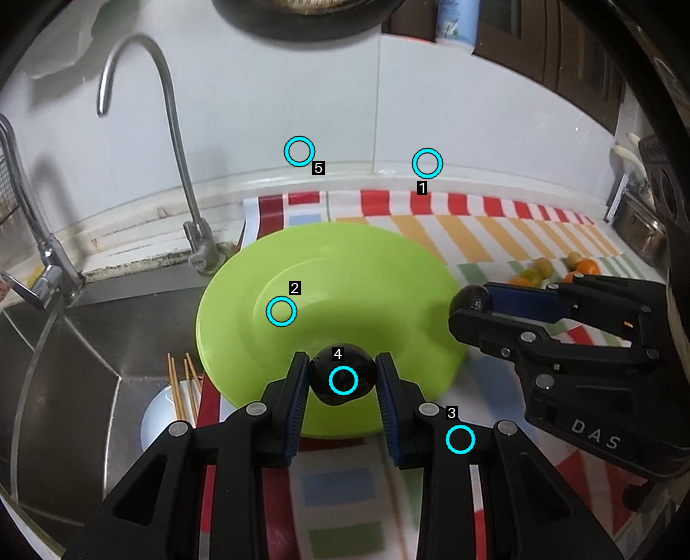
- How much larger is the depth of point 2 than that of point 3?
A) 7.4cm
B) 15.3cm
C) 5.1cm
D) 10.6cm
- B)
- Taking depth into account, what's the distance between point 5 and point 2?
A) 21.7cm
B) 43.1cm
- A)
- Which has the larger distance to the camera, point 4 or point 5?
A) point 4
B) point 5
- B)
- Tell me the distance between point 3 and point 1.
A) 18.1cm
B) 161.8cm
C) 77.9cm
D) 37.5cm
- D)
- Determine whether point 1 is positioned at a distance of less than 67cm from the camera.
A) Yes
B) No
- A)
